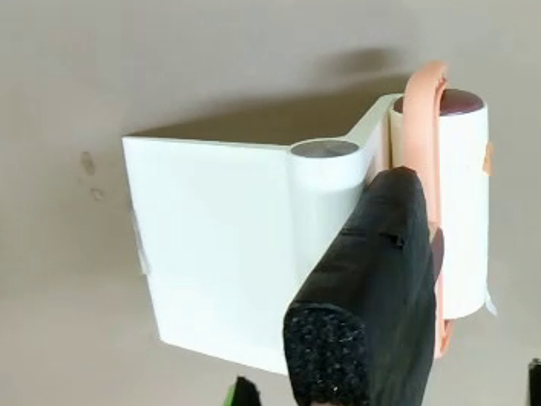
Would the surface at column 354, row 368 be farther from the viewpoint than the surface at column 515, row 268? no
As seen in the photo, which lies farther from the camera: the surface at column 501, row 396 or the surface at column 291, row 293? the surface at column 501, row 396
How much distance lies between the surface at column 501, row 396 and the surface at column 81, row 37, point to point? 36.5 cm
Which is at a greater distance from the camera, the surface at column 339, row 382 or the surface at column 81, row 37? the surface at column 81, row 37
